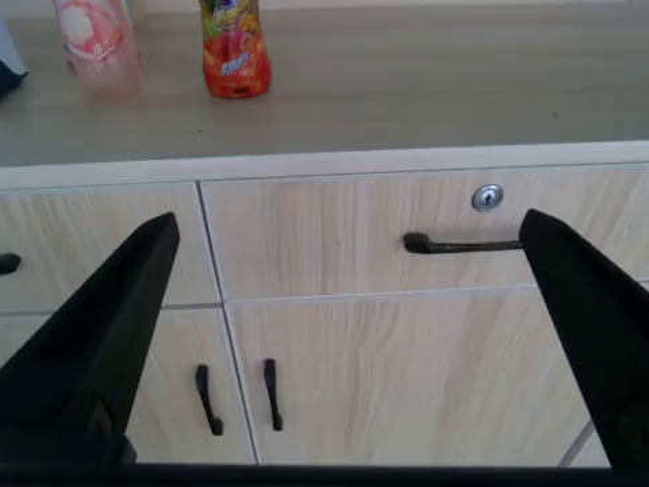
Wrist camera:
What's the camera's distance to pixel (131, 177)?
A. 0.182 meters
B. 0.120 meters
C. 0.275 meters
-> C
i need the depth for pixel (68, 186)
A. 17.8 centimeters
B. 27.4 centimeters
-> B
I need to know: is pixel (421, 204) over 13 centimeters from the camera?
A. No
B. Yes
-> B
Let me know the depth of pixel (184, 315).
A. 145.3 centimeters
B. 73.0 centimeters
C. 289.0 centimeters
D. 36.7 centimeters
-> D
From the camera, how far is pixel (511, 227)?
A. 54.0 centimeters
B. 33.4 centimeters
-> B
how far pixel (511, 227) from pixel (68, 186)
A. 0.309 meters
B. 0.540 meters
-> A
